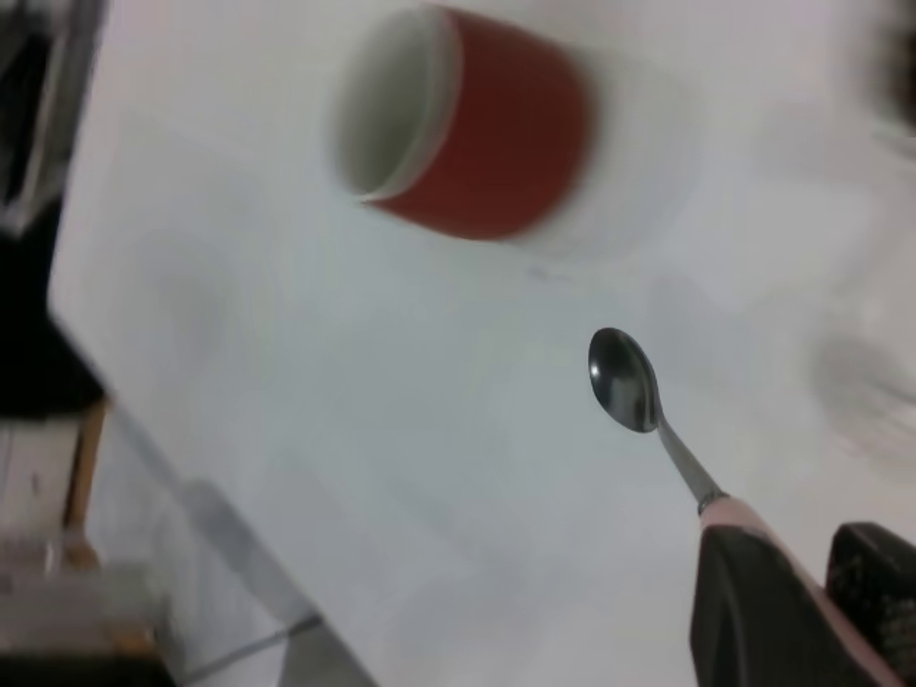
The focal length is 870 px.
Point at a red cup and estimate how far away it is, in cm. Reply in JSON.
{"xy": [463, 115], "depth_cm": 33.0}
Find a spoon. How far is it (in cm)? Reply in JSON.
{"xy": [621, 372], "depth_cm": 22.3}
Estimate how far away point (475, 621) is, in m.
0.431
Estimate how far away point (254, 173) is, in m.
0.627
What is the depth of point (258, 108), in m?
0.629
